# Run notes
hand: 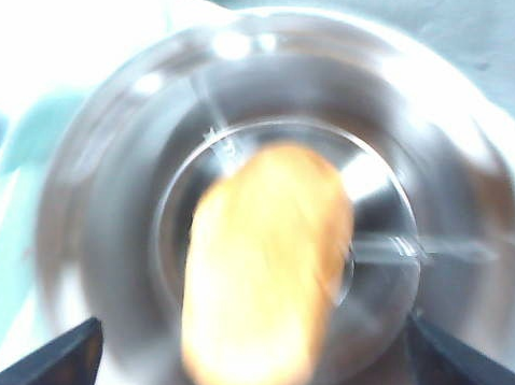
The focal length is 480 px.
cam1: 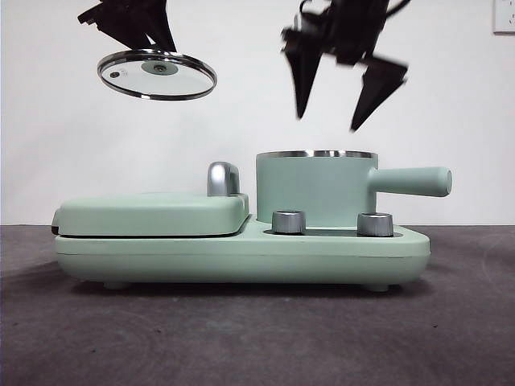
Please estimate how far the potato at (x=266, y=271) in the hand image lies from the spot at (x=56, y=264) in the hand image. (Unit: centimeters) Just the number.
7.4
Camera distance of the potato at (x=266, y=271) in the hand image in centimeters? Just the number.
15.1
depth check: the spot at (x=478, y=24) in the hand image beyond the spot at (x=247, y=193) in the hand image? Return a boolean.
true
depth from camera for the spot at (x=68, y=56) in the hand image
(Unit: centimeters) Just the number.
19.3
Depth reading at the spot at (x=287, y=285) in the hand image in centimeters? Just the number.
15.0
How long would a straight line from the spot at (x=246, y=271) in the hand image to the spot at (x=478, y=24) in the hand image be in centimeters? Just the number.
20.9
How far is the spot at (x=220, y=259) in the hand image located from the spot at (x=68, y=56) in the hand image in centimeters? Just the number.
10.5
